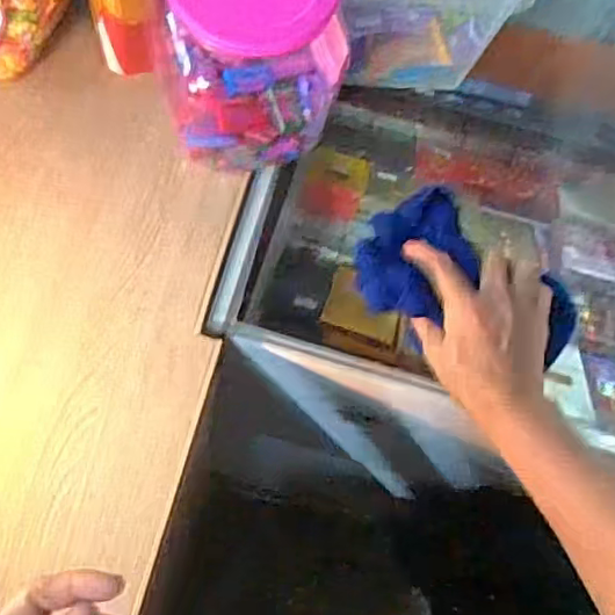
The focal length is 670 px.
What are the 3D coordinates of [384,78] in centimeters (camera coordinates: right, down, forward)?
(6.3, -20.3, 64.2)

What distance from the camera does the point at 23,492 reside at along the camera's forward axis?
0.47 m

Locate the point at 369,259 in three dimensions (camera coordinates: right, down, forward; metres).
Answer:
(0.046, -0.037, 0.571)

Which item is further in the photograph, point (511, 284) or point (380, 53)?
point (380, 53)

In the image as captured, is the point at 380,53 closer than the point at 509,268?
No

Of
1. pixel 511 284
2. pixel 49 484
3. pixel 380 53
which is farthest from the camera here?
pixel 380 53

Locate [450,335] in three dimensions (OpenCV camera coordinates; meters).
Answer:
(0.103, 0.024, 0.528)

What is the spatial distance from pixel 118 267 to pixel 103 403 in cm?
11.9

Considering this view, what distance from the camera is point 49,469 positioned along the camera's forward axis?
18.91 inches

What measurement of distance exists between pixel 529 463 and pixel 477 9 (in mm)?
373

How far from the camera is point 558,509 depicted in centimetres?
43.8

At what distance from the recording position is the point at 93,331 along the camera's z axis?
1.739 feet

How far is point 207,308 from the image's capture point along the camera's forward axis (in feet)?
1.80

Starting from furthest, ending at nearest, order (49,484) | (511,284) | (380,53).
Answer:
(380,53) > (511,284) > (49,484)

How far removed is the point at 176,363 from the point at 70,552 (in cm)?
16.6

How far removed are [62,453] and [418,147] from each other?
584 millimetres

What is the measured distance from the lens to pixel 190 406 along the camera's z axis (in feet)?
1.69

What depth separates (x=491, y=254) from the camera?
21.63 inches

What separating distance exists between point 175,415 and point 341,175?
13.89 inches

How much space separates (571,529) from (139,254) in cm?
37.5

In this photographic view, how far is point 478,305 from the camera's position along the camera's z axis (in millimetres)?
526

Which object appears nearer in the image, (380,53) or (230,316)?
(230,316)

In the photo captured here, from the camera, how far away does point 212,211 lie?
58.0 cm
